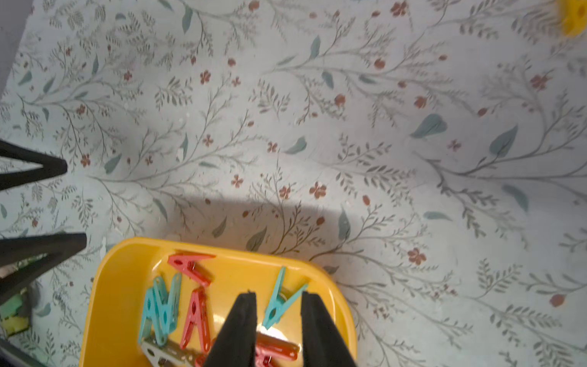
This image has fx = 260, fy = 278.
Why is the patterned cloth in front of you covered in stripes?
It isn't striped; the cloth has a floral pattern of vines, leaves and small flowers.

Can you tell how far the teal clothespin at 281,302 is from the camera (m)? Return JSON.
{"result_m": 0.262}

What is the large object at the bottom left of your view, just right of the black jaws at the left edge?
It is a yellow container holding small coloured items.

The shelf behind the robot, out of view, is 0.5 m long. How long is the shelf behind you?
0.5 m

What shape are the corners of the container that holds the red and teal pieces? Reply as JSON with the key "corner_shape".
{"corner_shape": "rounded"}

